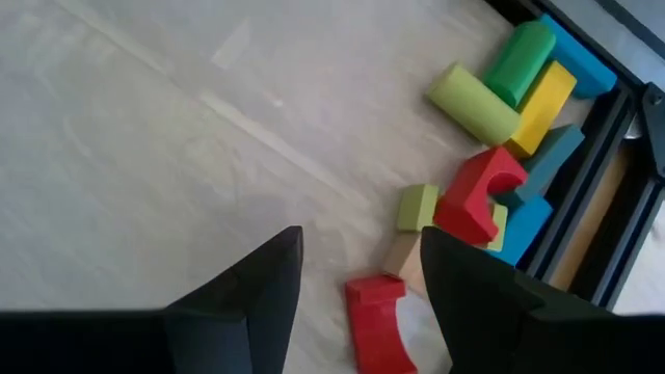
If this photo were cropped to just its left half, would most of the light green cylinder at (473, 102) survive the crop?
no
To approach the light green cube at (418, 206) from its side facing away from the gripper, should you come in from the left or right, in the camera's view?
right
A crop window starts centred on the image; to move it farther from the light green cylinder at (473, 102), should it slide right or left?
left
